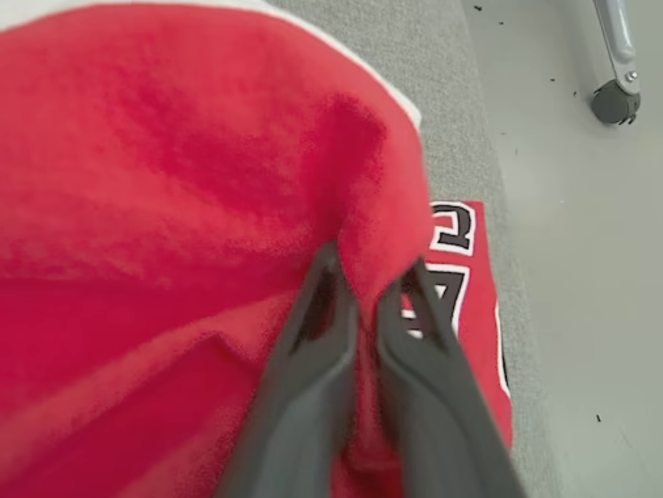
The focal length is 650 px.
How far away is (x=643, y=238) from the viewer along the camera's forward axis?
2.846ft

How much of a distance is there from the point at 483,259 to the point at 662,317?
0.727 meters

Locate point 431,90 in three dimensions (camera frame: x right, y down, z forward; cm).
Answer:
(4.1, -6.6, 26.3)

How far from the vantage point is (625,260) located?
84.0 cm

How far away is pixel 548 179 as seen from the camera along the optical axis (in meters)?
0.836

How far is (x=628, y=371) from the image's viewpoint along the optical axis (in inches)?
30.75

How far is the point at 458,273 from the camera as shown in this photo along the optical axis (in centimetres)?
21.0

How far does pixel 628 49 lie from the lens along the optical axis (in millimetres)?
859

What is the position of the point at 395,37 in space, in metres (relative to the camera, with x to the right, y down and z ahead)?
(0.027, -0.088, 0.264)

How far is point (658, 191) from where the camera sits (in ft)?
2.992

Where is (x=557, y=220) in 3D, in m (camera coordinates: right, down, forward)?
(0.287, -0.037, 0.818)

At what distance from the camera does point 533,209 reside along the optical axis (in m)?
0.805

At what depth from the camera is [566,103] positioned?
0.901 meters
